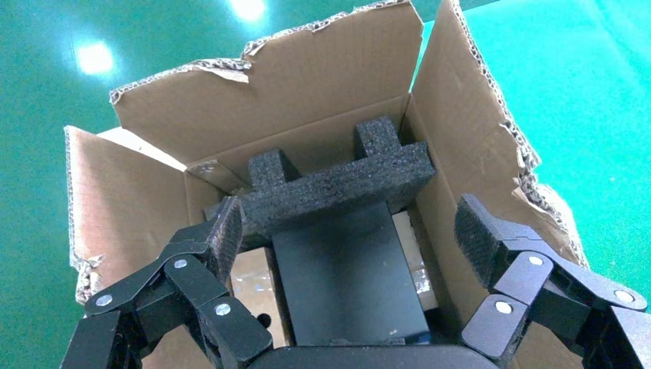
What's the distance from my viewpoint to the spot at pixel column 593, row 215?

35.0 centimeters from the camera.

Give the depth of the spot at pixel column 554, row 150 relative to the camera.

Its depth is about 36.5 centimeters.

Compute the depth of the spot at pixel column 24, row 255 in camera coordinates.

Somewhere near 39.3 centimeters.

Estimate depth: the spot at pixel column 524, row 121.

Roughly 37.3 centimeters from the viewpoint.

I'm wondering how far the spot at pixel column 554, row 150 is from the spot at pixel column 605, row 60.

Roughly 12.4 centimeters in a straight line.

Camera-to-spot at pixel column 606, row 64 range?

The depth is 37.7 centimeters.

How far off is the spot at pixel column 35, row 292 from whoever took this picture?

38.4 centimeters.

